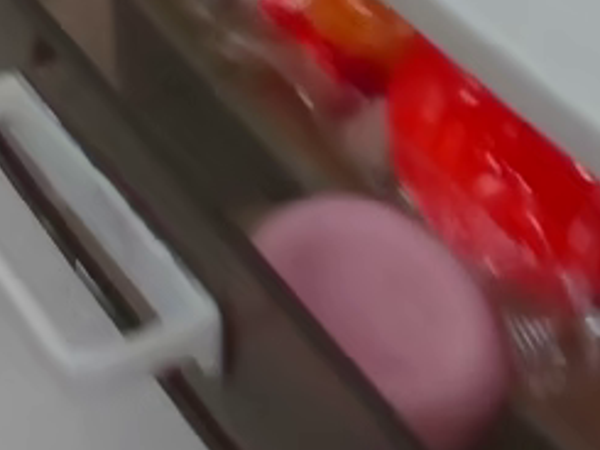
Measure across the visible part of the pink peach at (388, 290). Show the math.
Physical size ≈ 6.6 cm
Edges: (309, 198), (495, 415)
Apparent size = √((495 − 309)² + (415 − 198)²) = 286 px
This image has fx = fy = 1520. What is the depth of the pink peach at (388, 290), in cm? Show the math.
Depth = focal length × physical size ÷ apparent size = 1520 × 6.6 ÷ 286 = 35.1 cm
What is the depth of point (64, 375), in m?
0.33
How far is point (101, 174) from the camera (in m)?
0.37
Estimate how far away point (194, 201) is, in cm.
33.4
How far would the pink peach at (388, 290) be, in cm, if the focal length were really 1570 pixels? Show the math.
Depth = focal length × physical size ÷ apparent size = 1570 × 6.6 ÷ 286 = 36.2 cm
